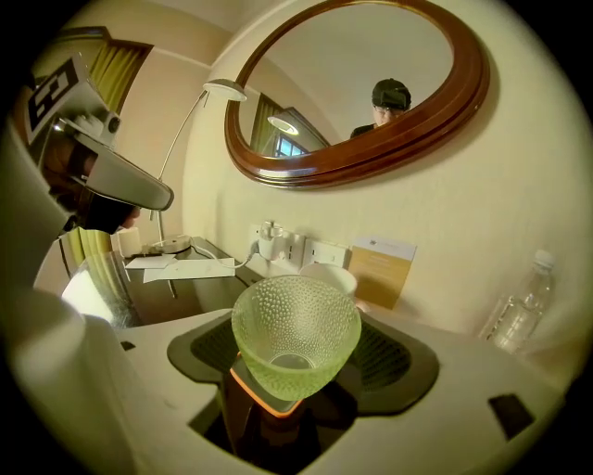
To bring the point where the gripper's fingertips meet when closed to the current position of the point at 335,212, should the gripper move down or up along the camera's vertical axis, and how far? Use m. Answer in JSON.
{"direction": "up", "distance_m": 0.105}

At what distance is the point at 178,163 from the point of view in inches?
31.85

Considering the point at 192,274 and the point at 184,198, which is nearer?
the point at 192,274

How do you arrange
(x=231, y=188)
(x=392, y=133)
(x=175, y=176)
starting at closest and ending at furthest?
(x=392, y=133) < (x=231, y=188) < (x=175, y=176)

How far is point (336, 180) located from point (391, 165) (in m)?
0.087

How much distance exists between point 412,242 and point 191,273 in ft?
1.646

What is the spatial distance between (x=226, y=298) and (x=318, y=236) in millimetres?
235

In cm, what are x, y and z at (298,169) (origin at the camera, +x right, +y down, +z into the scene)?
(0.0, -13.8, 25.0)

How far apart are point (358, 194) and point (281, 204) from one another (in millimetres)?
174

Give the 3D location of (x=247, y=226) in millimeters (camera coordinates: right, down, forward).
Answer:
(-155, -44, 406)

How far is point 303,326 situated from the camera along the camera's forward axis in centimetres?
9.9

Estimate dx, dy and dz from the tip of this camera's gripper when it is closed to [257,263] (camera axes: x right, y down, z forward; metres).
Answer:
(-0.116, 0.011, 0.290)

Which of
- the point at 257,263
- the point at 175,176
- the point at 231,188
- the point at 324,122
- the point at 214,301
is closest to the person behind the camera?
the point at 324,122

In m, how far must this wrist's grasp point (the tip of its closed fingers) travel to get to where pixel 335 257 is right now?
0.165

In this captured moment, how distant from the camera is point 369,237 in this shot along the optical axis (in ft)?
0.714

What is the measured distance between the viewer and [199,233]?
2.274ft

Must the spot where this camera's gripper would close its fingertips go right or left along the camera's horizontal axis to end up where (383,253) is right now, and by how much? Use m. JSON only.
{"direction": "right", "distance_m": 0.144}

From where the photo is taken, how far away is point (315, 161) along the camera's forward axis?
0.229m

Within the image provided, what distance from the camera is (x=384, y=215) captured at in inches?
7.89

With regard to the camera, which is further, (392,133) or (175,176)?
(175,176)

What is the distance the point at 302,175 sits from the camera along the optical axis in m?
0.247

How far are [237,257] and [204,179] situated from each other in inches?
19.24

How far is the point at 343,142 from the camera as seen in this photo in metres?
0.200

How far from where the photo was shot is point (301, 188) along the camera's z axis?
0.928ft

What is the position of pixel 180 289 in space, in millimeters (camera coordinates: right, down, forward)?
(-273, 112, 254)

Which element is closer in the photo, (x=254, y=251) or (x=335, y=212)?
(x=335, y=212)

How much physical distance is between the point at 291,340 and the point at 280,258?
9.36 inches
